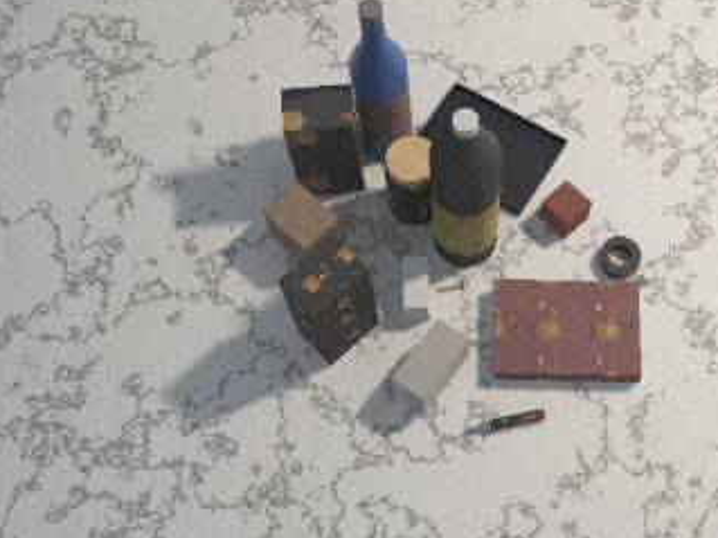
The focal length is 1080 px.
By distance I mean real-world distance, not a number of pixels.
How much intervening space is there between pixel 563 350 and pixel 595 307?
0.245 feet

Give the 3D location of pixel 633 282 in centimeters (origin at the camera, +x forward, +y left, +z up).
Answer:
(142.7, -36.7, -1.7)

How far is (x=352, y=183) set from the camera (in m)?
1.529

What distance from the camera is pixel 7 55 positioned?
169.6 centimetres

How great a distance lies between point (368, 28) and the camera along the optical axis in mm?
1323

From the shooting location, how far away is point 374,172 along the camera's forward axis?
1.562 metres

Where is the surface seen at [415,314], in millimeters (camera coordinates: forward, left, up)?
(1444, -75, -60)

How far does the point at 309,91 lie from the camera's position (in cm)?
141.8

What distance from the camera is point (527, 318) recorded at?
1420 millimetres

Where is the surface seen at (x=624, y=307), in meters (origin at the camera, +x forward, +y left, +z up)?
(1.414, -0.352, -0.050)

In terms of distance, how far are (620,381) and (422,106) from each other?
1.642ft

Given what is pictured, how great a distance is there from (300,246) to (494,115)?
1.186 feet

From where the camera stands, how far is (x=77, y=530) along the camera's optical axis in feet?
4.569

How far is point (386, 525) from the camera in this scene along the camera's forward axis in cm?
135.7

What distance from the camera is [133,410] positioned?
57.09 inches
